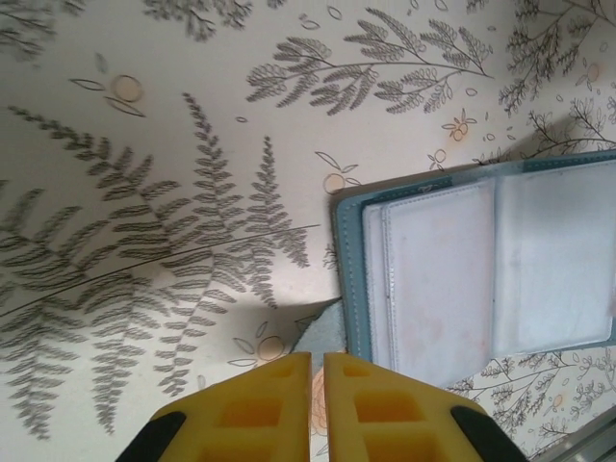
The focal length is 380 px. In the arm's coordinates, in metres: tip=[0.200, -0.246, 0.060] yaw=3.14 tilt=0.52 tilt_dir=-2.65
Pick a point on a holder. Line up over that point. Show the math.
Holder: pixel (462, 279)
Going straight down, the gripper lands at: (256, 302)
Gap right in the image ~ 0.091 m
Gap up in the image ~ -0.003 m
Image right, in the arm's axes = (cos(yaw), sin(yaw)) = (cos(3.14), sin(3.14)) = (-1.000, 0.002)
Image up, in the arm's axes = (-sin(yaw), cos(yaw)) = (-0.002, -1.000)
Move = gap right * image right + gap up * image up = 0.091 * (-1.000, 0.002) + (-0.003) * (-0.002, -1.000) = (-0.091, 0.003) m
New position = tip + move = (0.200, -0.246) + (-0.091, 0.003) = (0.109, -0.243) m
Distance to move = sqrt((-0.091)**2 + 0.003**2) = 0.091 m
Lined up before moving (within 0.02 m)? 0.091 >= 0.02, so no
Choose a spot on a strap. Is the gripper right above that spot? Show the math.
Strap: pixel (326, 333)
Going straight down, the gripper lands at: (256, 302)
Gap right in the image ~ 0.027 m
Gap up in the image ~ -0.017 m
Image right, in the arm's axes = (cos(yaw), sin(yaw)) = (cos(3.14), sin(3.14)) = (-1.000, 0.002)
Image up, in the arm's axes = (-sin(yaw), cos(yaw)) = (-0.002, -1.000)
Move = gap right * image right + gap up * image up = 0.027 * (-1.000, 0.002) + (-0.017) * (-0.002, -1.000) = (-0.027, 0.017) m
New position = tip + move = (0.200, -0.246) + (-0.027, 0.017) = (0.173, -0.229) m
Distance to move = sqrt((-0.027)**2 + 0.017**2) = 0.032 m
Lined up (within 0.02 m)? 0.032 >= 0.02, so no
